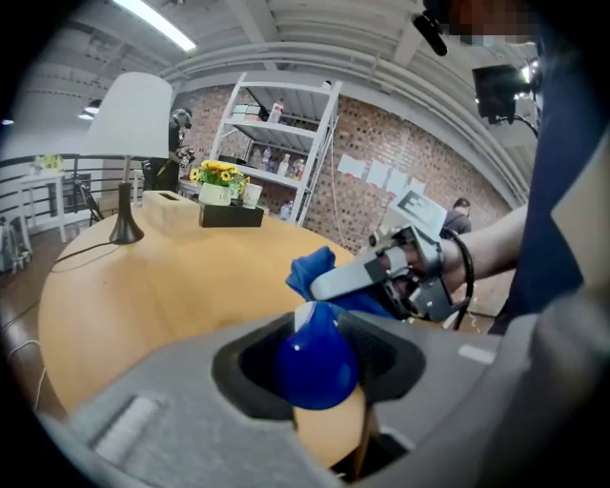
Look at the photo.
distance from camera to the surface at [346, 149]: 5 ft
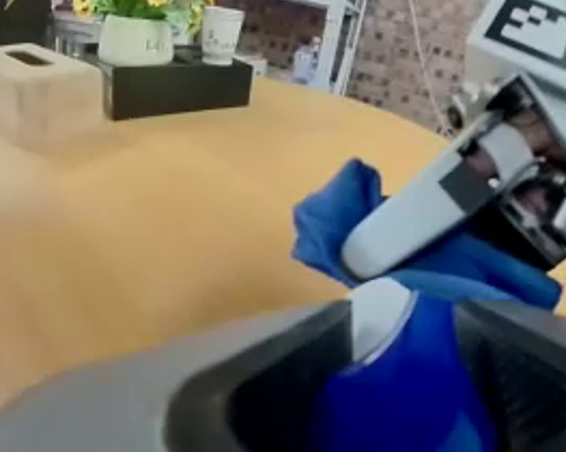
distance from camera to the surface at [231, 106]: 2 ft
